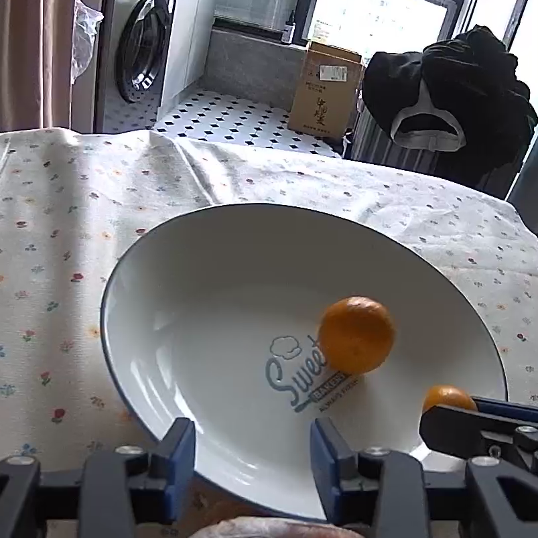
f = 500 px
Query: Which side edge, left or right, would the white ceramic bowl at (155, 326) leave the frame through if it took the longest horizontal path out?
a. right
b. left
Result: a
Query: Is the larger round orange mandarin at (357, 334) lost if only the left half of the frame is kept?
a. no
b. yes
Result: b
